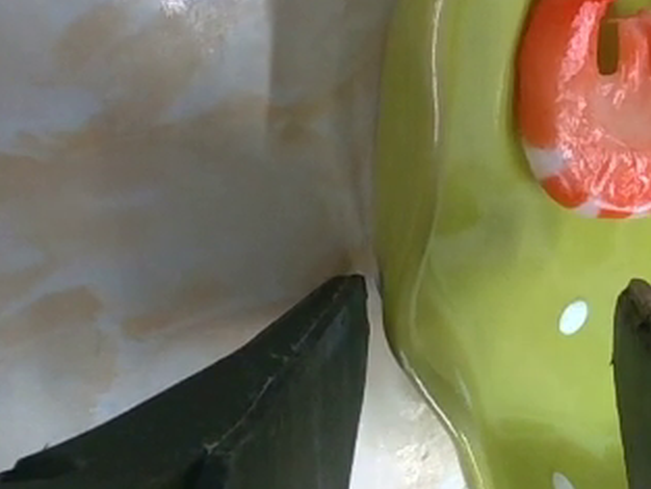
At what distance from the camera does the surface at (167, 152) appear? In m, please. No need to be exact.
It's about 0.13m away.
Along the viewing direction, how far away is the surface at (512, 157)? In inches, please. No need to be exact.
Roughly 6in from the viewpoint.
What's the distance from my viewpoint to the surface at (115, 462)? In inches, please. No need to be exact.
I'd say 3in.
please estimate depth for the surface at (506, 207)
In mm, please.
151mm or so.
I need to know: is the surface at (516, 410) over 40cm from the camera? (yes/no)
no
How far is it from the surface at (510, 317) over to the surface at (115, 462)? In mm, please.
97mm
